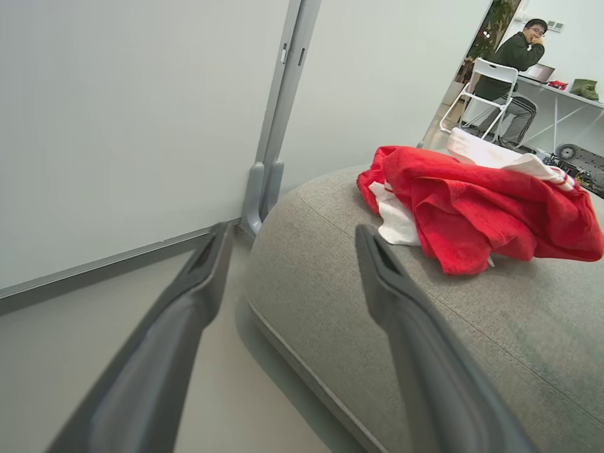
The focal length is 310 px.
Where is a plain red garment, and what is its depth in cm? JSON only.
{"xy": [487, 211], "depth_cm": 33.4}
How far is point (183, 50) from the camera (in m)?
0.480
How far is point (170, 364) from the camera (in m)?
0.062
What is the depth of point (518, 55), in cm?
279.1
